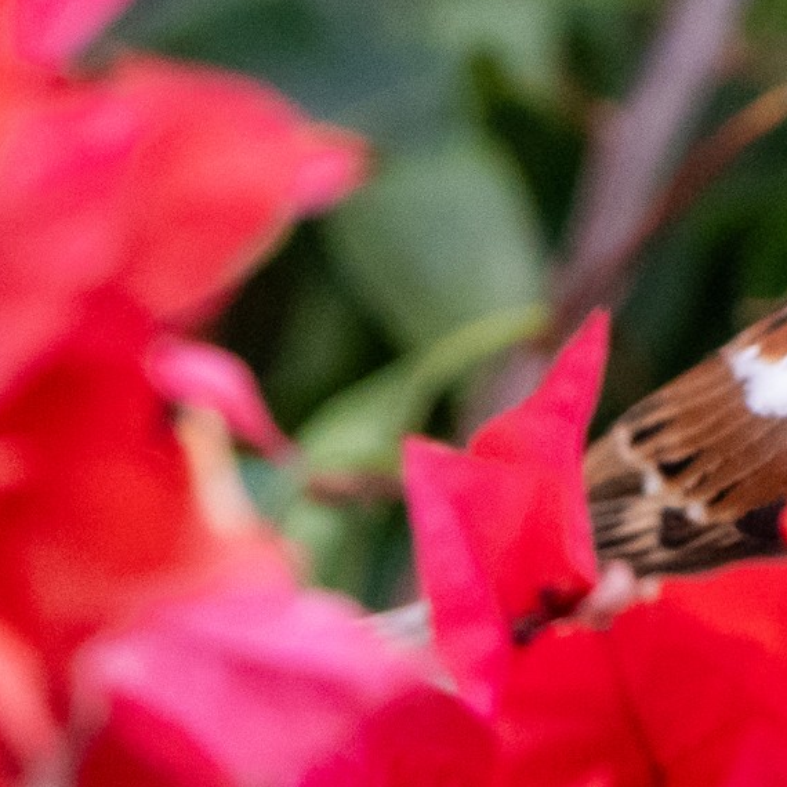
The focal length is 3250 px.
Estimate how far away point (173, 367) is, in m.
0.19
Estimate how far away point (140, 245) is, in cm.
18.8
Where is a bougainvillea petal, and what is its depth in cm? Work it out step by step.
Position in the image: (507, 519)
Edge pixels: (464, 695), (590, 318)
Apparent size = sqrt((590 - 464)^2 + (695 - 318)^2) = 397 px
Actual size: about 2.6 cm
Distance = focal length * actual size / apparent size = 3250 * 2.6 / 397 = 21.3 cm
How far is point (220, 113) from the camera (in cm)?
18.9
